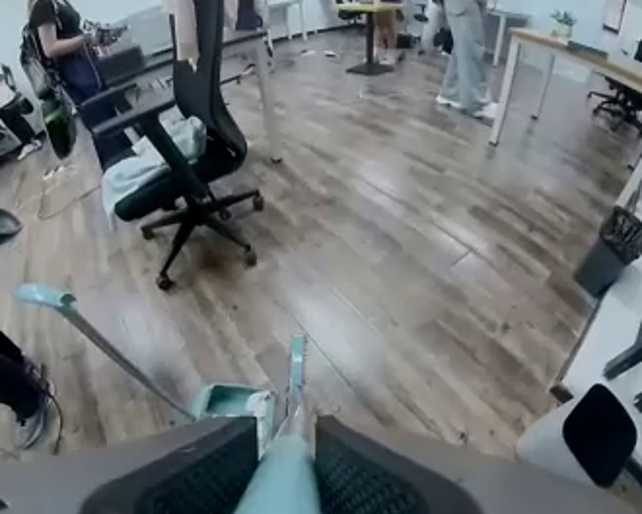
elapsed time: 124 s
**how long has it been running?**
124 s

**At what distance from the camera does the black office chair at 181,168 appear (metres)?**
0.863 m

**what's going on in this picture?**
An office with a wood-look floor, desks, swivel chairs and a few people standing around, with a teal-handled tool and a dustpan in the foreground.

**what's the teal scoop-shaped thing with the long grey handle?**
a long-handled dustpan

**What is the distance between the camera and the point at 483,400 (metres)?**
0.838 m

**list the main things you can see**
office chairs, desks, people, dustpan, trash bin, potted plant

**How much distance separates the camera from the point at 211,67 (metres)?**
0.825 m

**The point at 63,242 and the point at 195,98: which one is nearer to the camera?**
The point at 195,98

